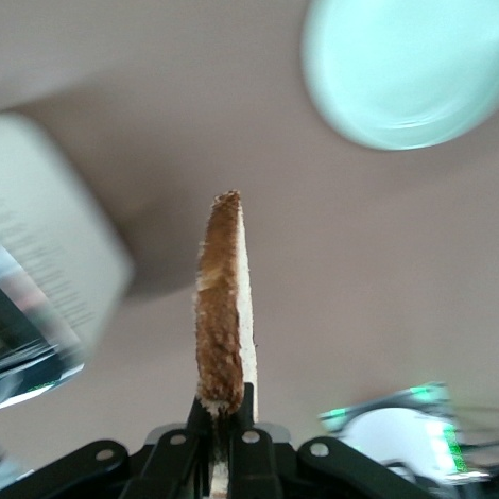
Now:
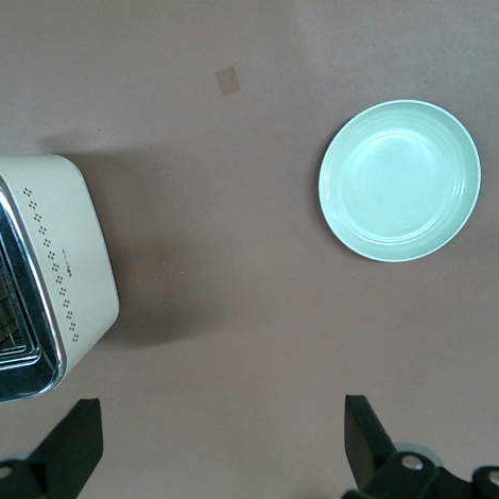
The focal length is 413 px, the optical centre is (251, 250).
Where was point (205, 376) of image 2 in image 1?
hidden
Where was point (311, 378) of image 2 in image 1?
[354, 284]
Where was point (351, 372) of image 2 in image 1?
[397, 269]
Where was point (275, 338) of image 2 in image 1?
[306, 252]
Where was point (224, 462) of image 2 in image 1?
[283, 375]
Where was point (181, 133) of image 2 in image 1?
[134, 43]
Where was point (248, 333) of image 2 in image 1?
[277, 254]
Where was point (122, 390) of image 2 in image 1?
[165, 333]
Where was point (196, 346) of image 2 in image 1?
hidden
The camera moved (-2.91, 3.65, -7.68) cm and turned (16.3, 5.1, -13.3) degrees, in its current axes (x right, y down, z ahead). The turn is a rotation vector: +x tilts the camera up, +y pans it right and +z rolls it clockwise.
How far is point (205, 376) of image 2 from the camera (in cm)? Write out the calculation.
In image 1: hidden, so can't triangulate
Estimated depth ~ 60.6 cm
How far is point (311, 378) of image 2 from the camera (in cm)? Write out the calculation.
In image 1: (354, 284)
Lens distortion: small
With the camera's turn undone = (354, 284) rotated by (-16.3, -5.1, 13.3) degrees = (297, 426)
Parallax in y = 426 - 378 = 48 px
Pixels from centre = 426 - 250 = 176 px
Depth = (focal length * move down - pixels from centre * move ahead) / parallax = (413 * 3.65 - 176 * (-7.68)) / 48 = (1507.45 - (-1351.68)) / 48 = 2859.13 / 48 = 59.6 cm
